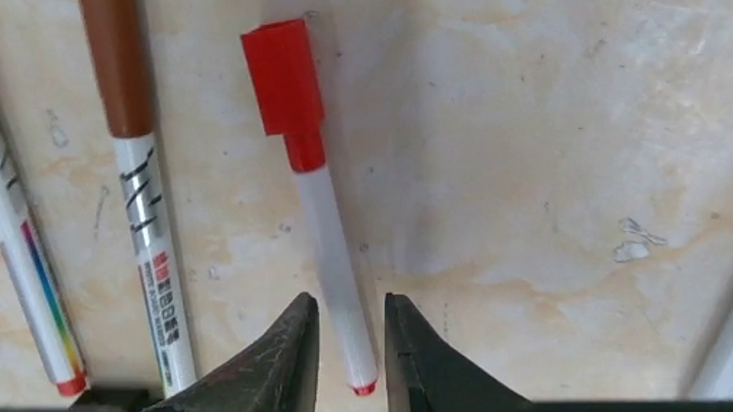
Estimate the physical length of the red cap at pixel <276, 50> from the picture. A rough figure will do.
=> Approx. 34mm.
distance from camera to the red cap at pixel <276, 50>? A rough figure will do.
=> Approx. 123mm.
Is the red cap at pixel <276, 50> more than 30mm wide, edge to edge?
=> No.
